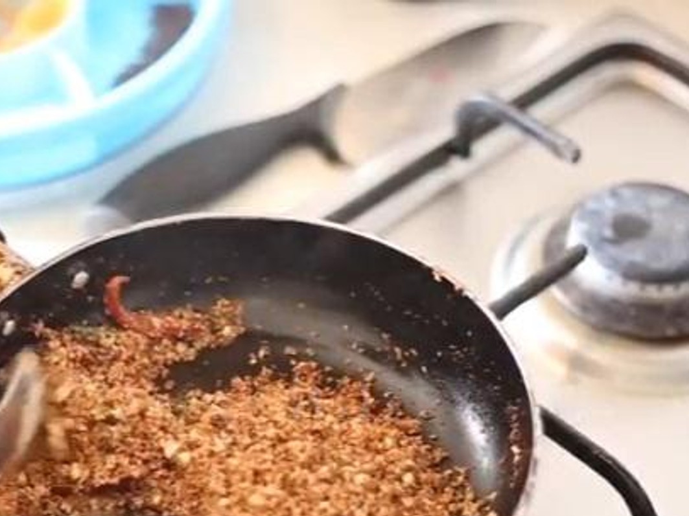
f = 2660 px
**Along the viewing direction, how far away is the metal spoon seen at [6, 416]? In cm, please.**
Depth: 100.7 centimetres.

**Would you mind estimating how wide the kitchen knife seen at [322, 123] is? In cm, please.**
It measures about 3.4 centimetres.

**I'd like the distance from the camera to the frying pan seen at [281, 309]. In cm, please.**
Around 111.0 centimetres.

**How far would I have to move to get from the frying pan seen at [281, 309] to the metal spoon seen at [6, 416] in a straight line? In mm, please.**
~154 millimetres

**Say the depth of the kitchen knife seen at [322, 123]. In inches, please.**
Close to 48.8 inches.

